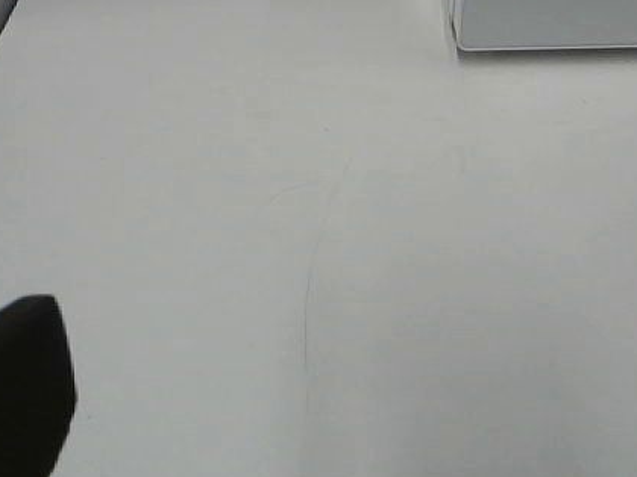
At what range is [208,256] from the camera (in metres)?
0.449

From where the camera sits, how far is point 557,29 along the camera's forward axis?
1.641 ft

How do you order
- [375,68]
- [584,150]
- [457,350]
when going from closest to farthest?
[457,350], [584,150], [375,68]

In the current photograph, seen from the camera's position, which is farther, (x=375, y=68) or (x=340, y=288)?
(x=375, y=68)

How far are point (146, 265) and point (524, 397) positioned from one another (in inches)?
8.84

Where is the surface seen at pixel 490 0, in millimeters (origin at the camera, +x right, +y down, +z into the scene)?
(114, -157, 479)

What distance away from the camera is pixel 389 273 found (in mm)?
430

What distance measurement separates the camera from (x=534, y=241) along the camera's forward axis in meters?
0.435

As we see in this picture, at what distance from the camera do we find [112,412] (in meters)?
0.396

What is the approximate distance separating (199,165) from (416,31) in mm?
200

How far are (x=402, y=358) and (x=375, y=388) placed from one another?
0.073 feet

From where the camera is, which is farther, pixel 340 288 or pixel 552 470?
pixel 340 288

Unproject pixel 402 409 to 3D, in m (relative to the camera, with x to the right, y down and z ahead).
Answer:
(0.042, 0.085, 0.381)

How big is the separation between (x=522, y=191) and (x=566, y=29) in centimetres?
13.1

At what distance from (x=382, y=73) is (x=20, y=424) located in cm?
45.7

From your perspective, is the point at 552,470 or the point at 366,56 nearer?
the point at 552,470

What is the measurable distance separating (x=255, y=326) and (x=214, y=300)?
0.099ft

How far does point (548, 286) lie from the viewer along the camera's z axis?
0.415 metres

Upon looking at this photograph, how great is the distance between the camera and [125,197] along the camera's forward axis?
48.3 cm

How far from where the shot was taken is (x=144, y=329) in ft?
1.389

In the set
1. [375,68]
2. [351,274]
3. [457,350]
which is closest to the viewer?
[457,350]

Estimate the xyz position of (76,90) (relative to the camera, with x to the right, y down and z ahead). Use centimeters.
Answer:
(-17.5, -10.8, 55.0)

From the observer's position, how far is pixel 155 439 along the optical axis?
0.385m
